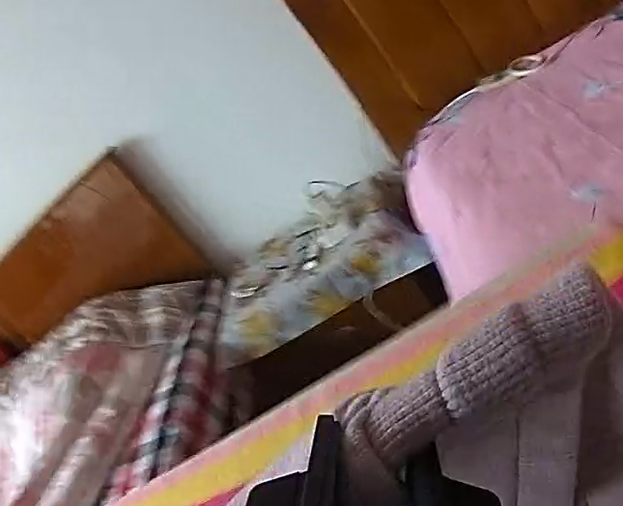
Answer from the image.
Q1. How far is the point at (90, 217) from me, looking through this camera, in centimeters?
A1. 164.0 cm

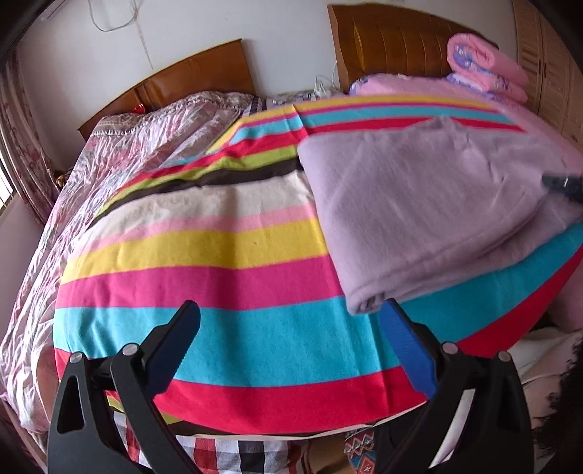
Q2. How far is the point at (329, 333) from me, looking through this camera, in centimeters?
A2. 15.3 cm

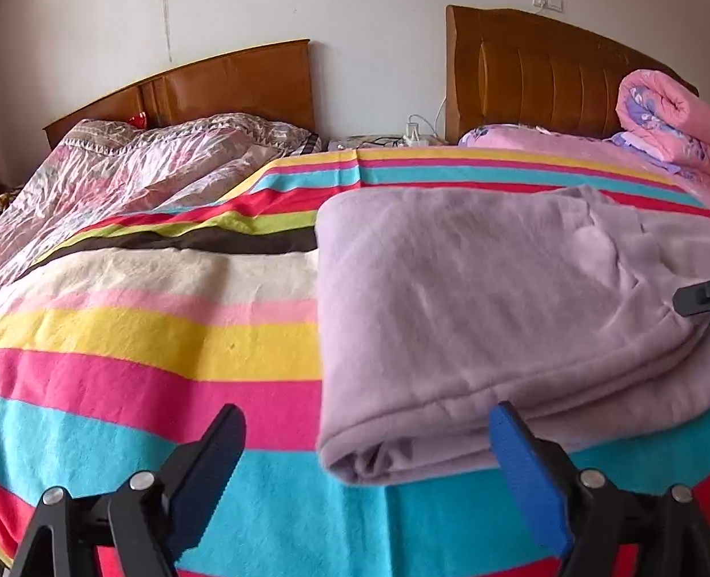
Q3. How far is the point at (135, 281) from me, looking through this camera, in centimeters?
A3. 24.2 cm

